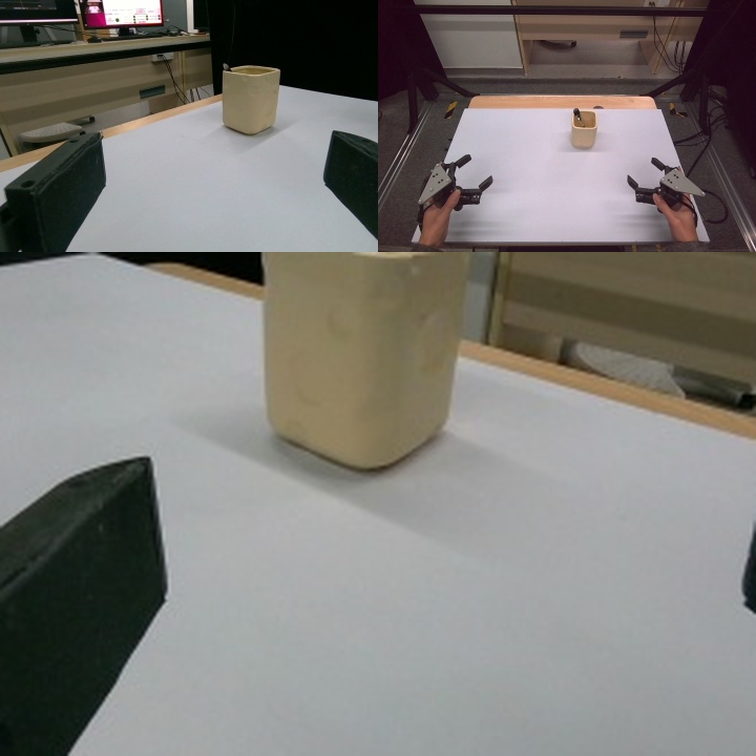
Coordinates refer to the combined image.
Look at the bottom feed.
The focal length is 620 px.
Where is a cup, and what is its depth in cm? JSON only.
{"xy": [362, 341], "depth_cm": 27.0}
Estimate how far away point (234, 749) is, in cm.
17.2
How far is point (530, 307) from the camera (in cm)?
153.7
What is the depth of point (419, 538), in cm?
26.5
